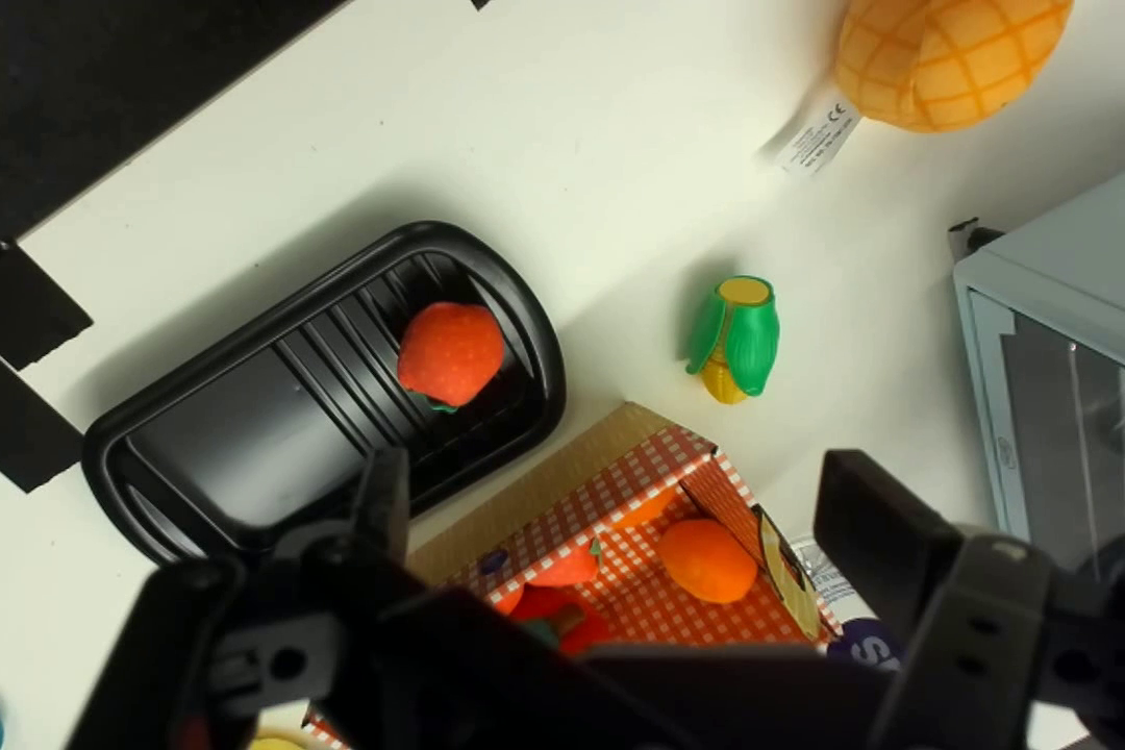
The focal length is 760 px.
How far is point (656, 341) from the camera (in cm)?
45.1
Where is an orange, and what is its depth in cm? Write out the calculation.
Position in the image: (709, 559)
Edge pixels: (670, 523), (742, 599)
Size in the image = √((742 - 670)² + (599 - 523)²) = 105 px
Real size ≈ 6.1 cm
Depth = focal length × real size / size in the image = 760 × 6.1 / 105 = 44.2 cm
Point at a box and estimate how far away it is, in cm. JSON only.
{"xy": [625, 475], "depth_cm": 39.6}
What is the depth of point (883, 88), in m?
0.34
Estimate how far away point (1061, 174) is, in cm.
44.2
